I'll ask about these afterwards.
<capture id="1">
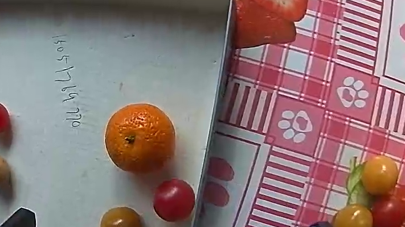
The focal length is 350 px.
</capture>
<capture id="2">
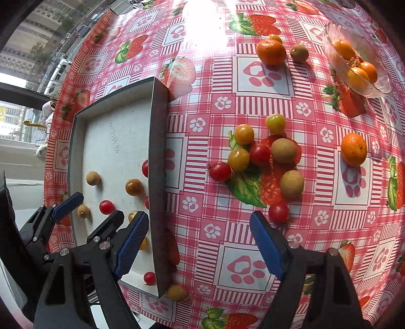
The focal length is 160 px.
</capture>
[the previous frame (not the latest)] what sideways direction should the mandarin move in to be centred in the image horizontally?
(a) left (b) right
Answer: b
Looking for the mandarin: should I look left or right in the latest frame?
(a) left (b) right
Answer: b
